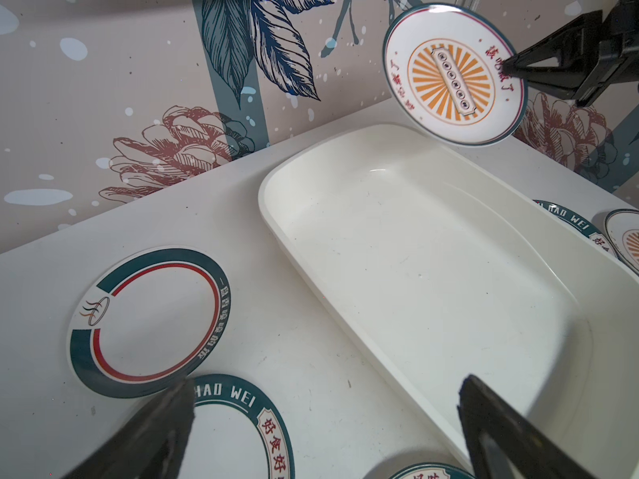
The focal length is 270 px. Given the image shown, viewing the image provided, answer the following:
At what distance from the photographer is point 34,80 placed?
12.52 inches

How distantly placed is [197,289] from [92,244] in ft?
0.589

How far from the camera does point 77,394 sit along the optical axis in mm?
300

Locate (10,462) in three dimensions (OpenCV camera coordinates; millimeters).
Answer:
(-291, 197, 267)

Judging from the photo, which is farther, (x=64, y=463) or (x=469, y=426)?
(x=64, y=463)

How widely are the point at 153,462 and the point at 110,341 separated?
322 mm

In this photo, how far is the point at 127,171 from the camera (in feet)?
1.448

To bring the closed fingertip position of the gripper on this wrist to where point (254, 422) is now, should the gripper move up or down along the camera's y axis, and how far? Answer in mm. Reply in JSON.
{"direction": "down", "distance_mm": 131}

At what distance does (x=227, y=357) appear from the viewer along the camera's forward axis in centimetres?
33.0

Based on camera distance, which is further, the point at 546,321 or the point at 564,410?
the point at 546,321

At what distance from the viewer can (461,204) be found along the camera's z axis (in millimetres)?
453

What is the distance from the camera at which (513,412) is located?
74 millimetres

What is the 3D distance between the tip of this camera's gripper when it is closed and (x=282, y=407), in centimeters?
24.8

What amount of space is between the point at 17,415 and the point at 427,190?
0.600 m

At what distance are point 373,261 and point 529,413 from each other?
247 millimetres

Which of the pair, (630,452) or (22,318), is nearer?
(630,452)

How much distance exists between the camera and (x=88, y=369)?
0.993 feet

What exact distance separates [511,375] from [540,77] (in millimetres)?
335

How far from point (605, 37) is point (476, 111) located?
120 millimetres

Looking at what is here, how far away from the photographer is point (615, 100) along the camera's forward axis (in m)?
0.527

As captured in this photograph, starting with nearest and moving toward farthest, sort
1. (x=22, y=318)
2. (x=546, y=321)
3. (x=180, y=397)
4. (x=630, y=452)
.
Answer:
(x=180, y=397)
(x=630, y=452)
(x=22, y=318)
(x=546, y=321)

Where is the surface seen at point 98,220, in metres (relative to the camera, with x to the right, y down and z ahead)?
(-0.344, -0.029, 0.428)

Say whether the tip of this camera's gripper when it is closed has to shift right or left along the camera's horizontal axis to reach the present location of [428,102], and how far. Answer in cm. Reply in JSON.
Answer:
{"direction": "right", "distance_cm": 12.5}

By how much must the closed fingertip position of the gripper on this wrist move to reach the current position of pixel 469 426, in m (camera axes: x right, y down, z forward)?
(0.048, 0.008, -0.007)

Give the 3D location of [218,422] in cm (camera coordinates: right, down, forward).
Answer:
(-10.5, 17.9, 29.0)

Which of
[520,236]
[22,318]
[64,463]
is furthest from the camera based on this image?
[520,236]

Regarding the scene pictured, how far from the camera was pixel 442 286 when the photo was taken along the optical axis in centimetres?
39.7
